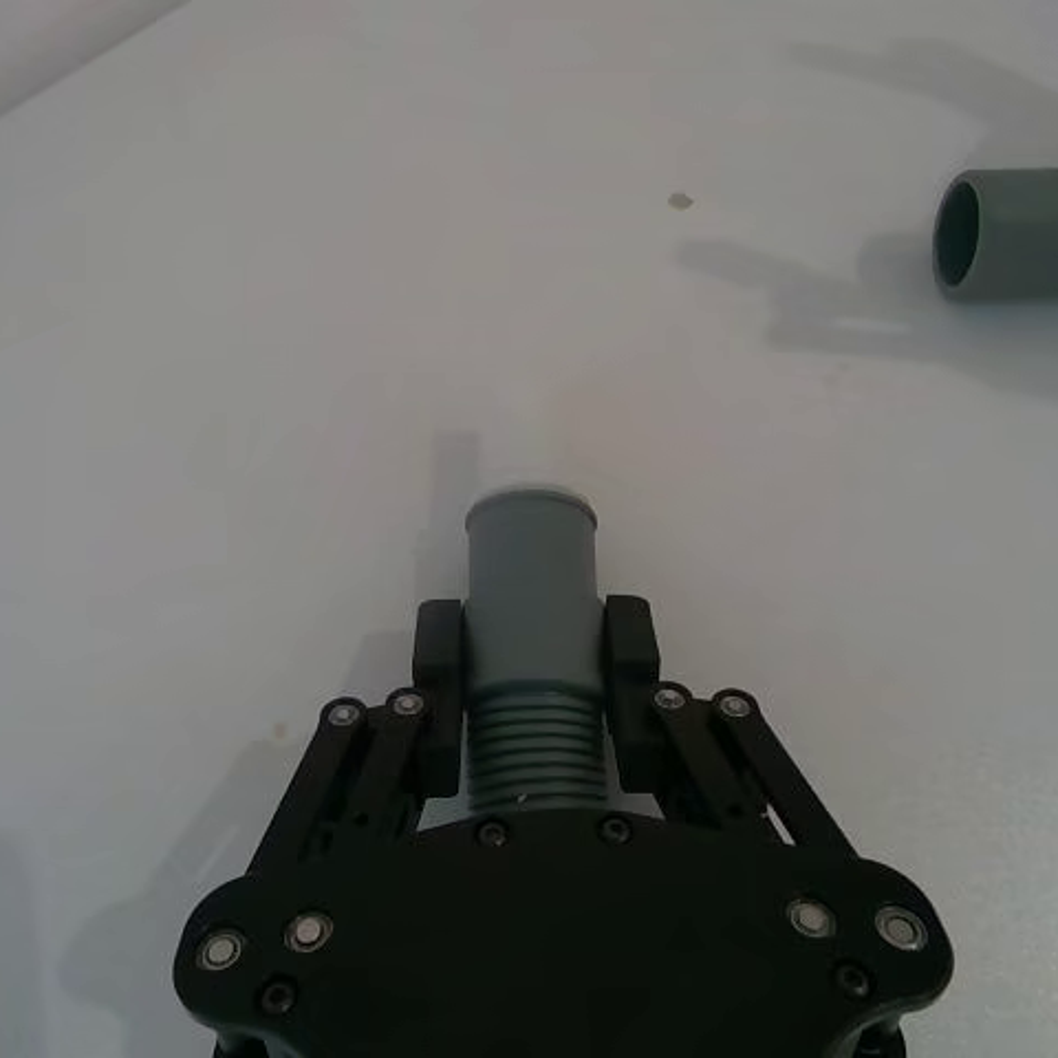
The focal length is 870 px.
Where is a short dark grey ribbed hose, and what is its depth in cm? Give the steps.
Position in the image: (532, 748)
Opposite edges: (467, 652), (600, 647)
Apparent size = √((600 - 467)² + (652 - 647)²) = 133 px
Actual size ≈ 2.3 cm
Distance from the camera = focal length × actual size / apparent size = 870 × 2.3 / 133 = 15.0 cm
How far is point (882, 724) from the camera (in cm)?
15.3
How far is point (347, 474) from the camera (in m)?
0.173
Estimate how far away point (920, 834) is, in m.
0.144
